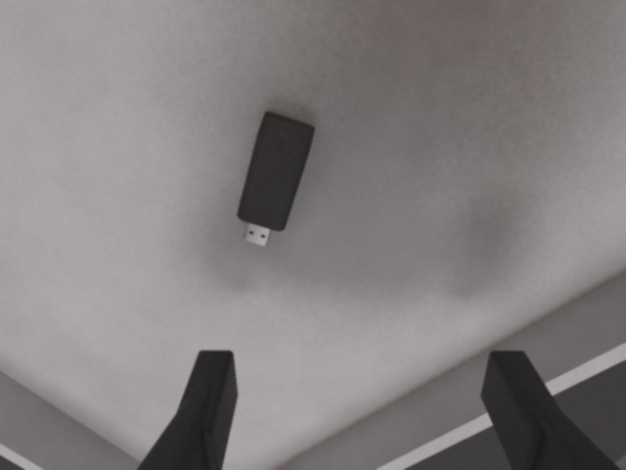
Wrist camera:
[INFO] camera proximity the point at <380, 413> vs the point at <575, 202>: the point at <575, 202>
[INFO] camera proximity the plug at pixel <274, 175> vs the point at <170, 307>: the plug at pixel <274, 175>
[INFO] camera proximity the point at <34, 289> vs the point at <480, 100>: the point at <480, 100>
